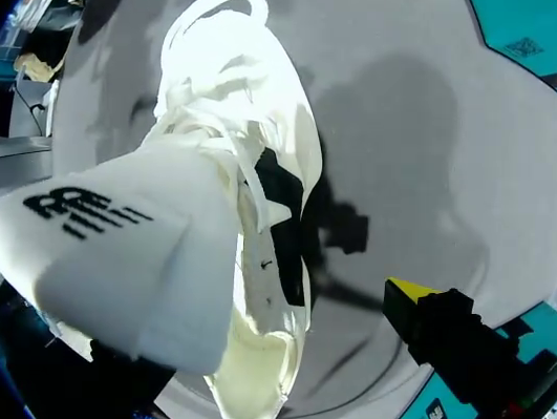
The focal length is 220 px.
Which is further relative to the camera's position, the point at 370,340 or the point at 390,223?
the point at 370,340

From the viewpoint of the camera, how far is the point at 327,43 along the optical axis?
144 millimetres

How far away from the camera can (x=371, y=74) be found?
0.146m

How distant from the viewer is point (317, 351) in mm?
217

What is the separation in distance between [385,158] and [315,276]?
4.71 inches

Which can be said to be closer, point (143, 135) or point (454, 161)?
point (454, 161)

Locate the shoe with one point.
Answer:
(249, 225)

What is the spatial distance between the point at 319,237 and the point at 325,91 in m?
0.120

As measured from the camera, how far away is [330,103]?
157mm

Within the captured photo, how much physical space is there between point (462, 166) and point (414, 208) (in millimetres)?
65

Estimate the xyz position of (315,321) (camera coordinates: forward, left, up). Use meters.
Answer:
(0.206, -0.035, -0.116)

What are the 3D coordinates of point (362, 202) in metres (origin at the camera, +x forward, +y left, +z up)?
(0.172, -0.068, 0.006)

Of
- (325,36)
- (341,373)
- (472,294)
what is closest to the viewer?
(325,36)

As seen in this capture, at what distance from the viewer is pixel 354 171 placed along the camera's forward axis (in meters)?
0.167

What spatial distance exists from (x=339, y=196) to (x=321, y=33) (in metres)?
0.143

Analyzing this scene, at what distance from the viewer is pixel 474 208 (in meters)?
0.156

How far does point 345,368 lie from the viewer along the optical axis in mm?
221

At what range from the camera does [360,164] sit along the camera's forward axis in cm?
16.5
